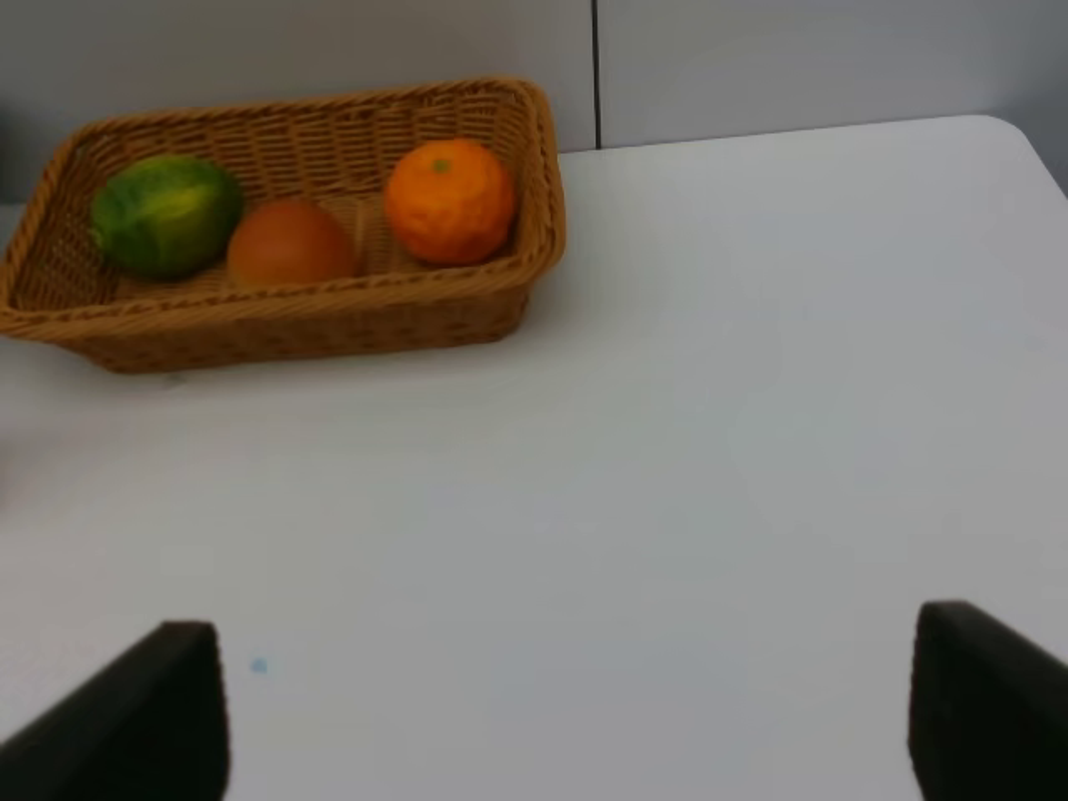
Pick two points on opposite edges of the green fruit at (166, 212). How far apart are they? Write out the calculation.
Real span ≈ 7.0 cm
Opposite edges: (166, 156), (166, 279)
Span in the image = 279 - 156 = 123 px
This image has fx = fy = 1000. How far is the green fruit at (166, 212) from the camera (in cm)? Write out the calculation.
Distance from the camera = focal length * real span / span in the image = 1000 * 7.0 / 123 = 56.9 cm
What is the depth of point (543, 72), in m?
0.66
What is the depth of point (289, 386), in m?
0.56
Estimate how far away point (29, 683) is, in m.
0.44
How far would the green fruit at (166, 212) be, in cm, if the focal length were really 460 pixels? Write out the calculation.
Distance from the camera = focal length * real span / span in the image = 460 * 7.0 / 123 = 26.2 cm
